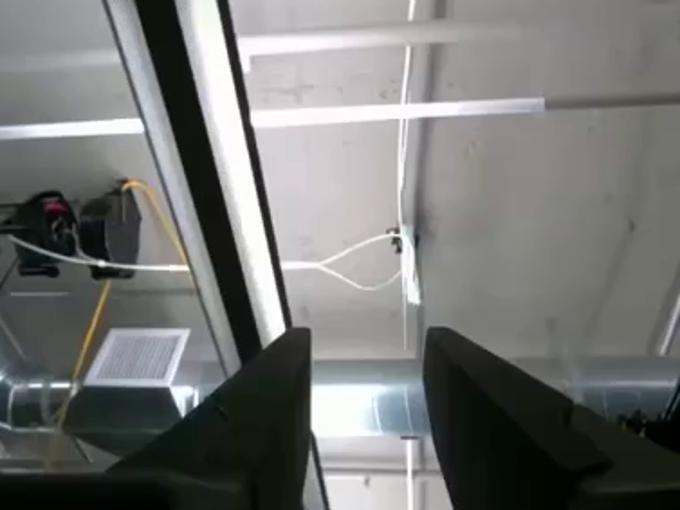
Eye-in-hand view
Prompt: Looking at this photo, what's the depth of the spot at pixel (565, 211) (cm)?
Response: 119.5 centimetres.

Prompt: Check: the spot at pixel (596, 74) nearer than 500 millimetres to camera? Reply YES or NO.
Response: NO.

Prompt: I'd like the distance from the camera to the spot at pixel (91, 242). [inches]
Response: 49.1 inches.

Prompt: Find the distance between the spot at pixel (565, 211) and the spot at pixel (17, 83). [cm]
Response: 109.8 centimetres.

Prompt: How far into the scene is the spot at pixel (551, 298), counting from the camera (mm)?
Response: 1312 millimetres.

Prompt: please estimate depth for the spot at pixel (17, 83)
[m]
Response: 1.082 metres.

